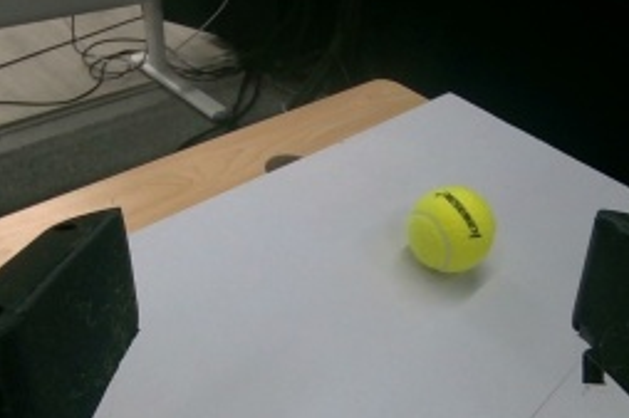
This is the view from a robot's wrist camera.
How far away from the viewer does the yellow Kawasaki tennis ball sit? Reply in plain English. The yellow Kawasaki tennis ball is at a depth of 38.6 centimetres.
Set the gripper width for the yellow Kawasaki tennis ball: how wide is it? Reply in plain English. The true width of the yellow Kawasaki tennis ball is 6.3 centimetres.
